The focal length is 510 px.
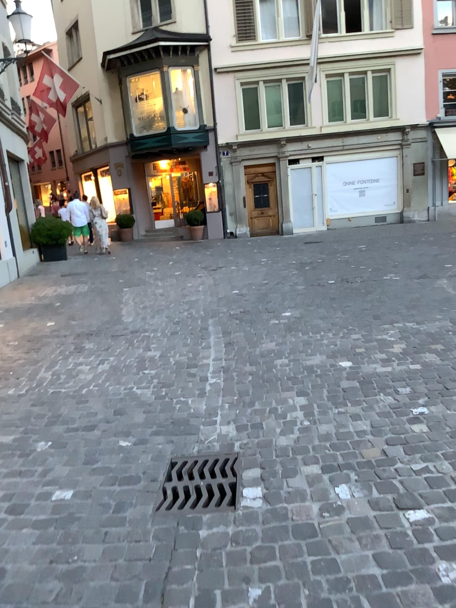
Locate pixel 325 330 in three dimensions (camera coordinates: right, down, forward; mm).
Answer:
(913, 304, 4703)

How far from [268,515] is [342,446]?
2.18 ft

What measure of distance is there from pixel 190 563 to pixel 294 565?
39cm

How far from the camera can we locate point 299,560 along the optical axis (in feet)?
6.03

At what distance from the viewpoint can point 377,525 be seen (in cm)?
198

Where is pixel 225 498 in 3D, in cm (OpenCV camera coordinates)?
(-1, 92, 231)

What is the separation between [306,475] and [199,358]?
6.67 feet

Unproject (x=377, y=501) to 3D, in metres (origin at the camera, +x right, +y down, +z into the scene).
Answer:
(0.63, 0.85, 2.12)

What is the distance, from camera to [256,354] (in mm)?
4289

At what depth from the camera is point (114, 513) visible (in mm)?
2240

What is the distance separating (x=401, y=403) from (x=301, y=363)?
3.41 feet

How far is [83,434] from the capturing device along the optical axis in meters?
3.02

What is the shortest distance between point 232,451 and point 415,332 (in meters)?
2.25

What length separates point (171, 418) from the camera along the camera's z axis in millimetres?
3213

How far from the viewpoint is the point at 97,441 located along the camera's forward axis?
115 inches

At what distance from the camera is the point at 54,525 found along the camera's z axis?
7.12ft

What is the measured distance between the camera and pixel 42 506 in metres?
2.31
